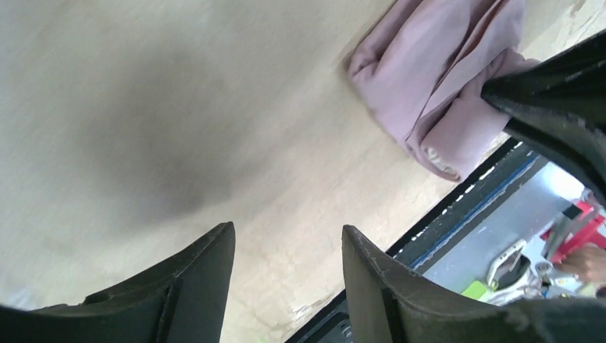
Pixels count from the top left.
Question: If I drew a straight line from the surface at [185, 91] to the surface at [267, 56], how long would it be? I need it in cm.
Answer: about 3.3 cm

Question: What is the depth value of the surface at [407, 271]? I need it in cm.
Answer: about 9.0 cm

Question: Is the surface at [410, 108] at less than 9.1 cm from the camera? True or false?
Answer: false

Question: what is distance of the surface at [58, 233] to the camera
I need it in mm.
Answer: about 127 mm

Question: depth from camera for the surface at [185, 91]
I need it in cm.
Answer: about 11.9 cm

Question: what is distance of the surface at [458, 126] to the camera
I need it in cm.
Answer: about 19.9 cm

